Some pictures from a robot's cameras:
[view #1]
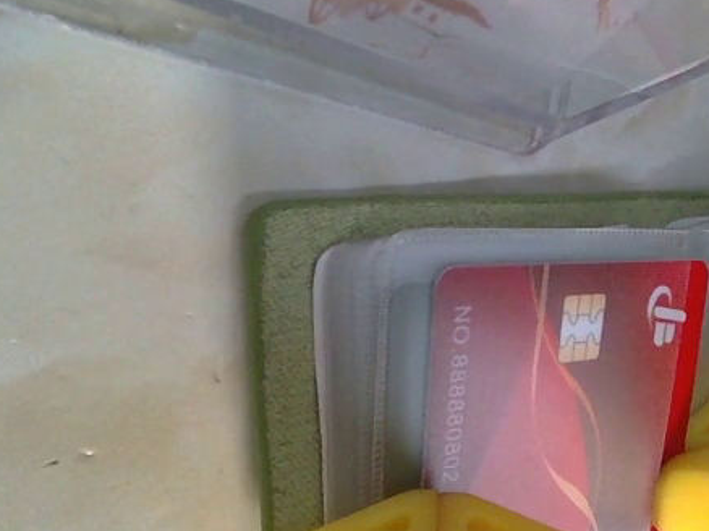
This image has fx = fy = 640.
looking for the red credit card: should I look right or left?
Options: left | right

right

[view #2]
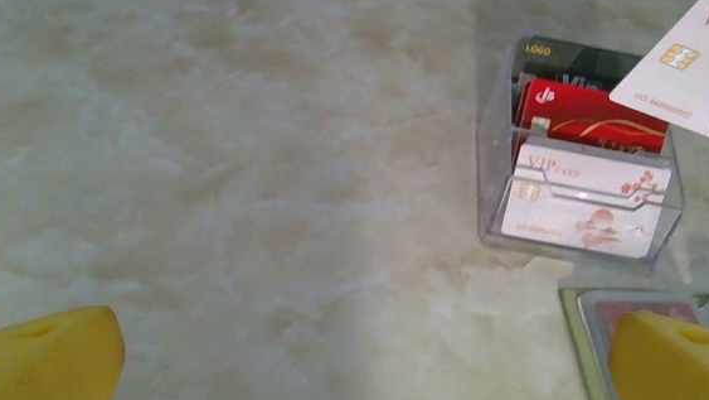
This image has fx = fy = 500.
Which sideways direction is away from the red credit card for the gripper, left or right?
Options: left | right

left

